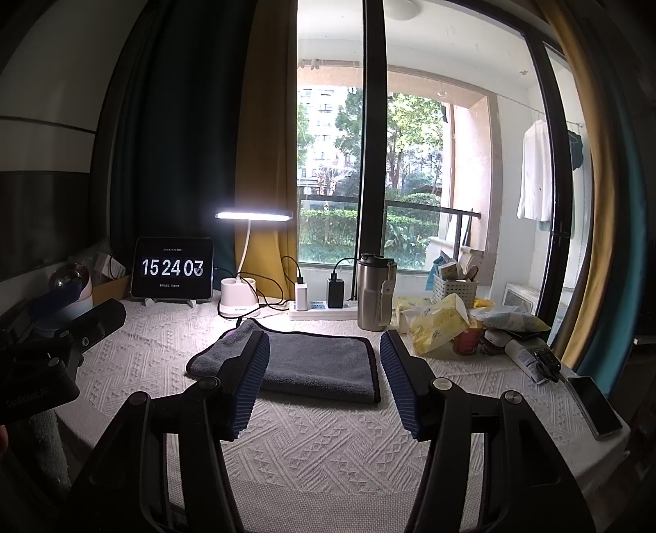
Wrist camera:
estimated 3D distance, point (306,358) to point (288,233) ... 333 mm.
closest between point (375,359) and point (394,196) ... Point (375,359).
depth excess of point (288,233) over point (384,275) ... 116 mm.
